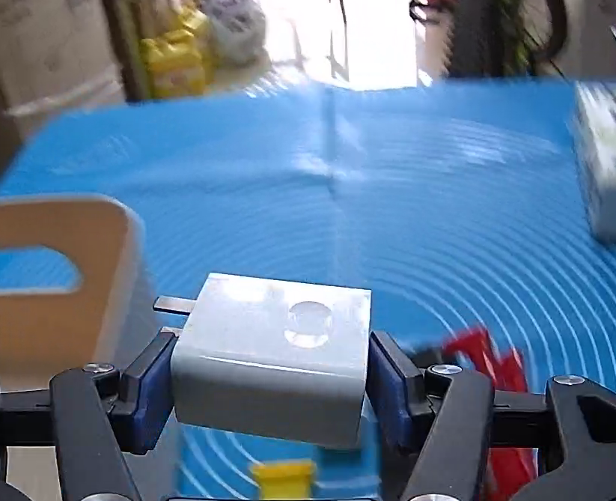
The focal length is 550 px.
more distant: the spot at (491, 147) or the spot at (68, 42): the spot at (68, 42)
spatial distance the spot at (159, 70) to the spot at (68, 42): 43.0 centimetres
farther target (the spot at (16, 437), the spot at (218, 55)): the spot at (218, 55)
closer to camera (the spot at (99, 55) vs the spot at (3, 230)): the spot at (3, 230)
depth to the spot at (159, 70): 141.7 centimetres
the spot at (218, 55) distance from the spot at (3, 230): 155.2 centimetres
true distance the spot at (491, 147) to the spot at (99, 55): 97.4 centimetres
